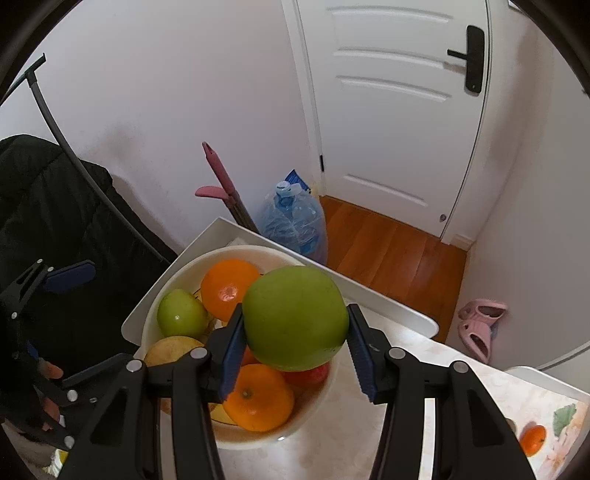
farther from viewpoint the pink handle near [214, 160] vs the green apple near [295, 315] - the pink handle
the green apple near [295, 315] width estimate - 4.9 centimeters
the small orange near [226, 282] distance from viewpoint - 19.0 centimeters
